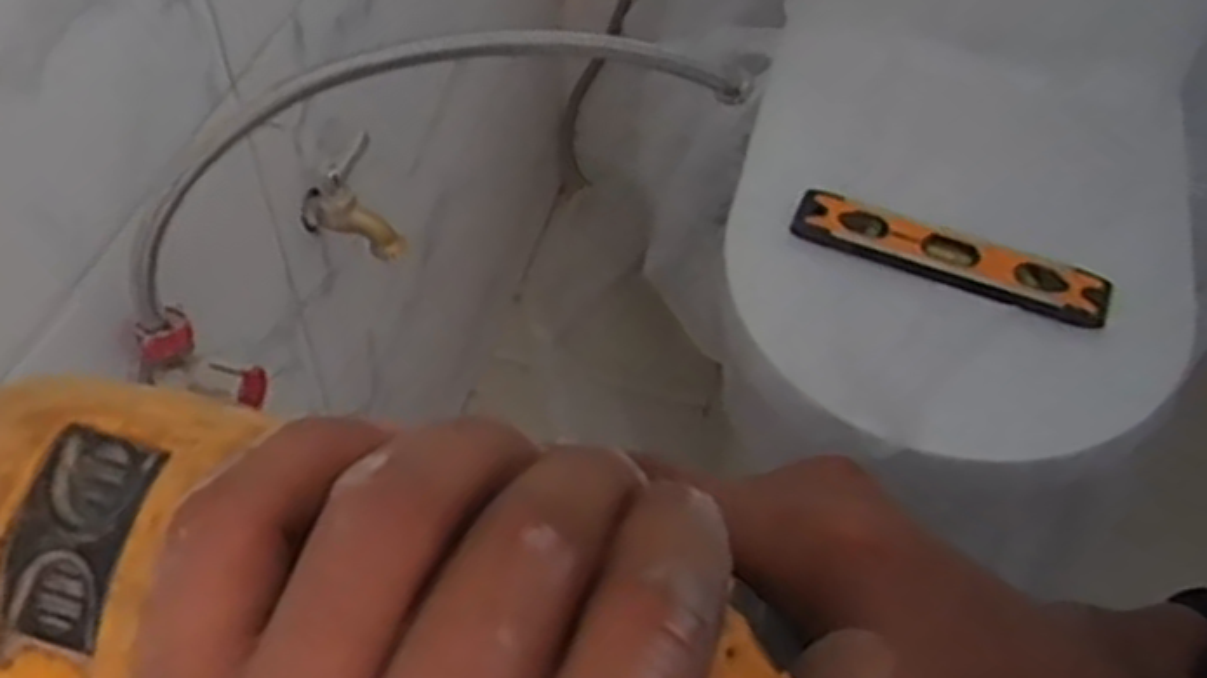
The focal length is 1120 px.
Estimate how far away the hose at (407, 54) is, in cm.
58.1
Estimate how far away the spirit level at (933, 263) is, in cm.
79.9
